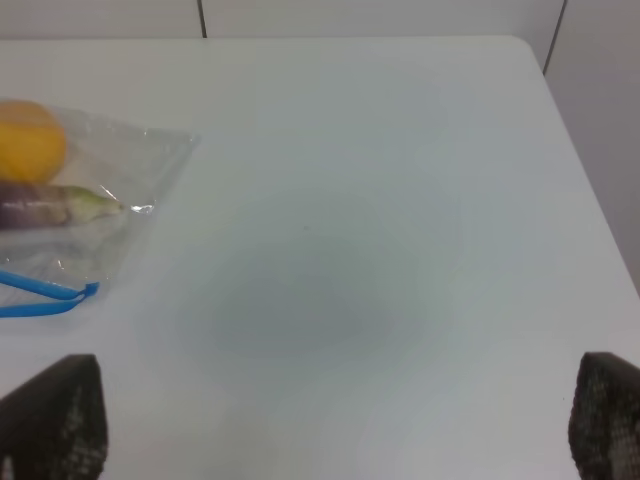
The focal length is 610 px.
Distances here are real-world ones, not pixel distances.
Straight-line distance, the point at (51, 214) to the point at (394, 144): 298 millimeters.
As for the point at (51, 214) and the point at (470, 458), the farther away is the point at (51, 214).
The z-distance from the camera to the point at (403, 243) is 474 millimeters.
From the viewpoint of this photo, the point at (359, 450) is 358 millimeters away.
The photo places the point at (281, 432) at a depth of 367 millimeters.
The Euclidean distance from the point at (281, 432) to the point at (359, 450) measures 48 millimeters.
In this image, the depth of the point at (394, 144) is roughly 561 millimeters.
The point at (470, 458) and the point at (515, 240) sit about 187 millimeters from each other.
